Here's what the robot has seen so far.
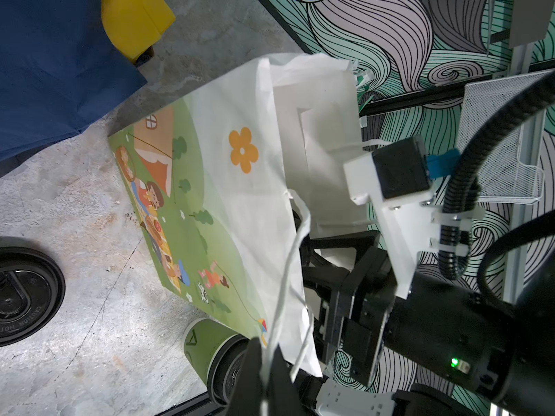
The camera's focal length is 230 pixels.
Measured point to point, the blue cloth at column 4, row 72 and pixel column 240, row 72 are 211 mm apart.
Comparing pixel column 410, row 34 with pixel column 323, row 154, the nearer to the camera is pixel column 323, row 154.
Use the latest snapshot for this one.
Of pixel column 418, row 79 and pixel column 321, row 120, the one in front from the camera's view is pixel column 321, row 120.
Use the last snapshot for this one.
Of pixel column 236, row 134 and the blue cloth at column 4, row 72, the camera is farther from the blue cloth at column 4, row 72.
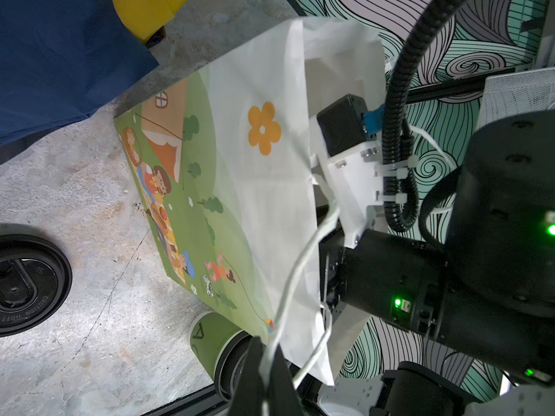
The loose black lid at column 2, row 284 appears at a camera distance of 195 mm.
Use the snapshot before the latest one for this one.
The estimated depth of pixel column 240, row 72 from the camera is 119 mm.
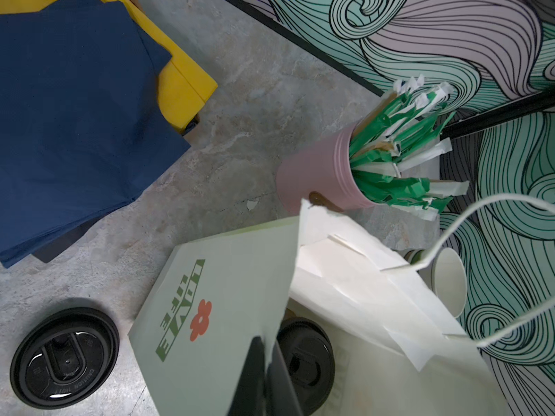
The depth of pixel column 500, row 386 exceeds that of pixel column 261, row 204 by 185 mm.
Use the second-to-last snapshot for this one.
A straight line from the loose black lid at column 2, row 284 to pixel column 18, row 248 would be 32 mm long.
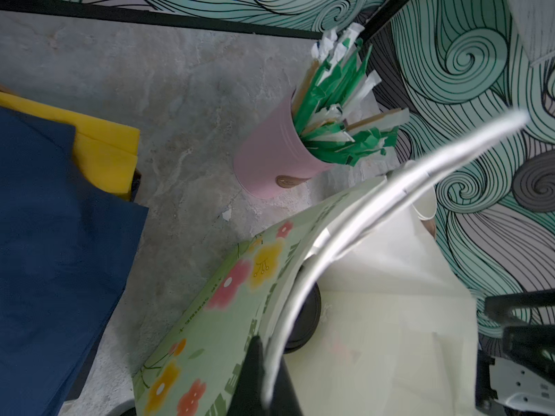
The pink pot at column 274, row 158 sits 310 mm from the camera.
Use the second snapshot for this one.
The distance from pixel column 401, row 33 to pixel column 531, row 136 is 637 mm.
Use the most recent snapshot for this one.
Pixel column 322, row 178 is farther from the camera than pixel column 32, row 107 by 298 mm.
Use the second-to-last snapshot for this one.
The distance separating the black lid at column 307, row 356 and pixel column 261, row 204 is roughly 219 mm.
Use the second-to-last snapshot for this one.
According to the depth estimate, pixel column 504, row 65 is 544 mm from the camera.
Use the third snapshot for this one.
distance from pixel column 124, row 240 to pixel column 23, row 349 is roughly 130 mm
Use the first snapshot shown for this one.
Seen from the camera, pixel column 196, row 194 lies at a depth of 182 mm.
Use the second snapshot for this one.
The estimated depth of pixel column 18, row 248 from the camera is 204 mm.
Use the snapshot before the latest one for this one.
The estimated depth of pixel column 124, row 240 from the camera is 279 mm.
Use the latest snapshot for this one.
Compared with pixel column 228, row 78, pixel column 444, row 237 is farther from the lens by 322 mm.
